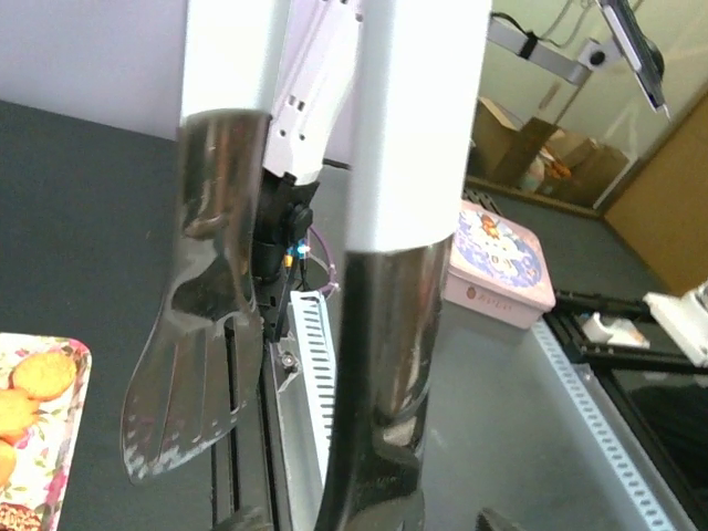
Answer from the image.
How far does the spot at pixel (x=81, y=499) lie from the point of view of this shot? -> About 0.3 metres from the camera.
The spot at pixel (x=529, y=147) is how far from the camera? -> Depth: 3.3 metres.
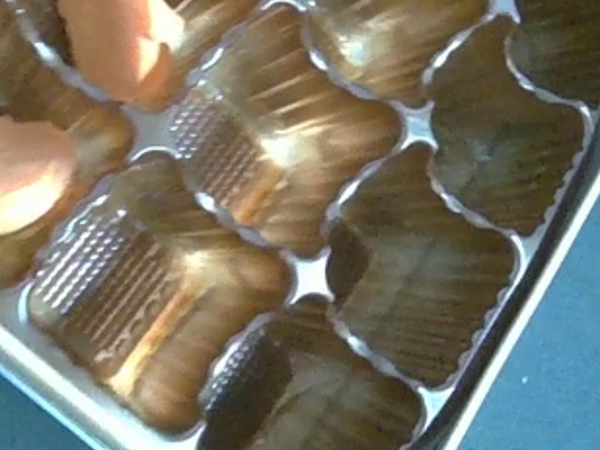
How far does the spot at pixel (x=330, y=215) lie from the point of view of this shot? -> About 0.2 metres from the camera.
The spot at pixel (x=330, y=180) is how far from the camera? -> Depth: 0.2 metres.
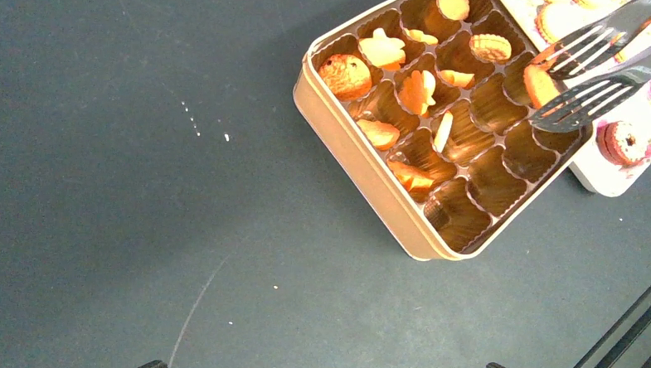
How far does the spot at pixel (x=138, y=61) lie from the point of view of this shot? -> About 0.3 metres from the camera.
The spot at pixel (x=599, y=121) is how far from the camera? -> Depth: 0.4 metres.
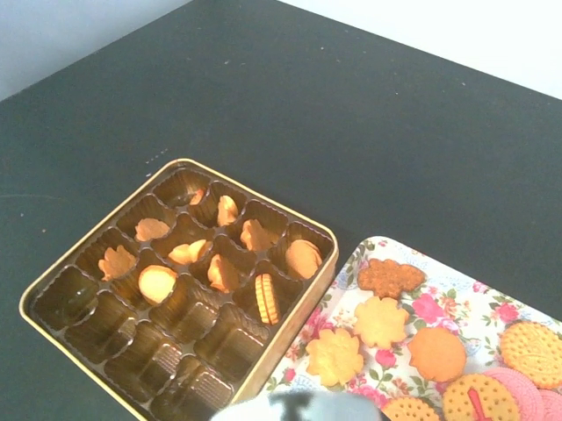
How far does the spot at pixel (x=228, y=233) lie from the point of view of this shot? -> About 0.3 metres from the camera.
The spot at pixel (x=556, y=358) is how far from the camera? -> Depth: 0.3 metres.
